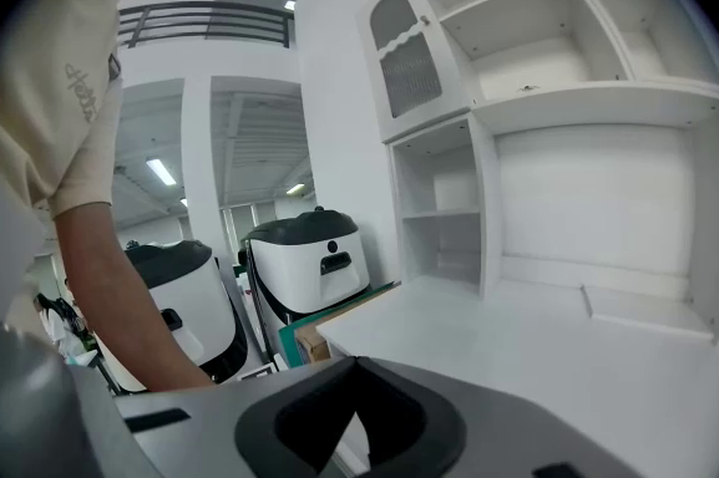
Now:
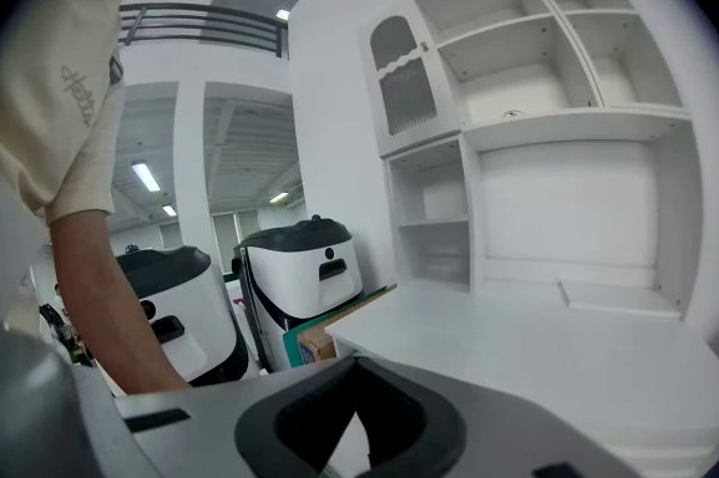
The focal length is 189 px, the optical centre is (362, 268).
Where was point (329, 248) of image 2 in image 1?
[332, 241]
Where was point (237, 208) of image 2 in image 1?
[254, 200]
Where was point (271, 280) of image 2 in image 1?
[272, 274]
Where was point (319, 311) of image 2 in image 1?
[320, 307]
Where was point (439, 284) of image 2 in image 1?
[447, 282]
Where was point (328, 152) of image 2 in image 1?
[336, 141]
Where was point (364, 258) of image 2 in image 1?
[372, 251]
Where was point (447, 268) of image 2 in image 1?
[460, 265]
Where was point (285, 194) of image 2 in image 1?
[302, 186]
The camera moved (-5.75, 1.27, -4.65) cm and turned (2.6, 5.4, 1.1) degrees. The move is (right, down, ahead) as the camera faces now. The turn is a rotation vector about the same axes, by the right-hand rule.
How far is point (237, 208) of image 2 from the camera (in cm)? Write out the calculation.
Match in image 1: (254, 200)
Lens distortion: too large to triangulate
Depth ~ 552.0 cm
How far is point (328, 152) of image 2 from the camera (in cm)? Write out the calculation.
Match in image 1: (336, 141)
Lens distortion: too large to triangulate
Depth ~ 118.6 cm
